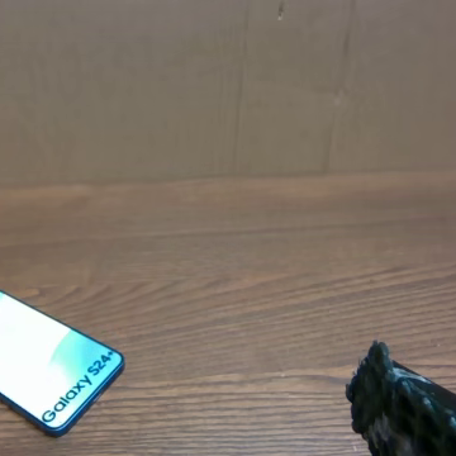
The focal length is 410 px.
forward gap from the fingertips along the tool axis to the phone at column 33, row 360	16.0 centimeters.
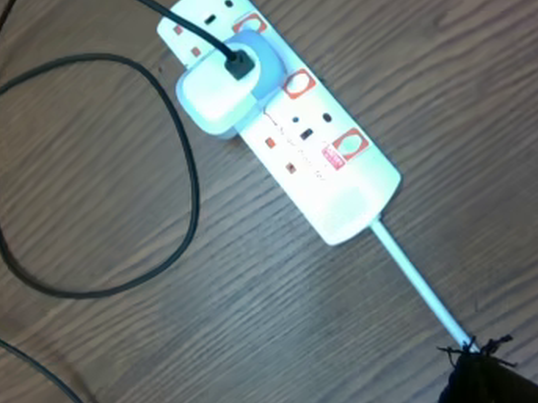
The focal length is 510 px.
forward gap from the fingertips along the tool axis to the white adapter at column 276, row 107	26.7 centimeters.
